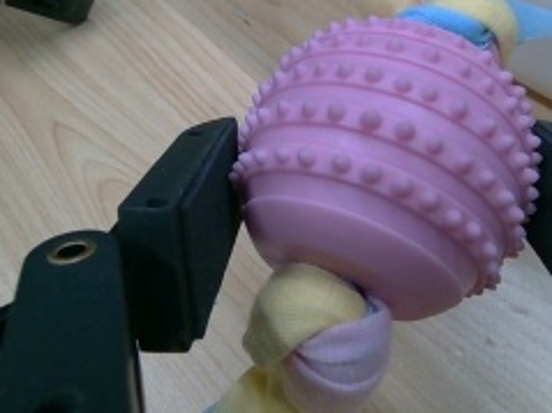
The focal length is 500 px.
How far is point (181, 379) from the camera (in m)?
0.169
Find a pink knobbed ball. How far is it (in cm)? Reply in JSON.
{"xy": [384, 169], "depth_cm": 7.7}
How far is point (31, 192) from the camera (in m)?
0.215
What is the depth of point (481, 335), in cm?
17.1
